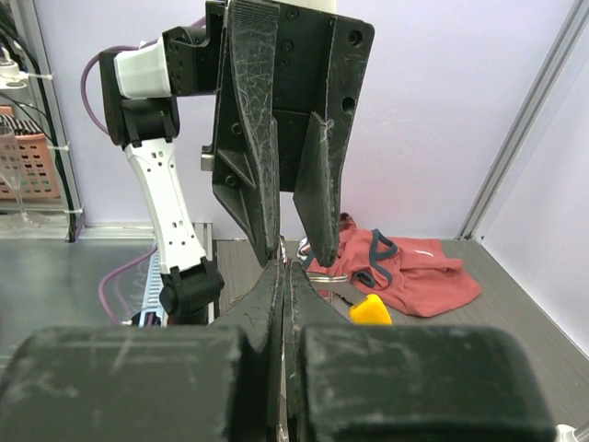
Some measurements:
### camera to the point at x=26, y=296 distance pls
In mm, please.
about 632 millimetres

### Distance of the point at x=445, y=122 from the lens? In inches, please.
about 32.7 inches

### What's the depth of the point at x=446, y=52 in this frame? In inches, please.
about 29.2 inches

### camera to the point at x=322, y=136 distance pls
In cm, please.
about 17.7 centimetres

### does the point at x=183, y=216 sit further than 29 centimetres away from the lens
yep

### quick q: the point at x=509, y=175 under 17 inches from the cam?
nope

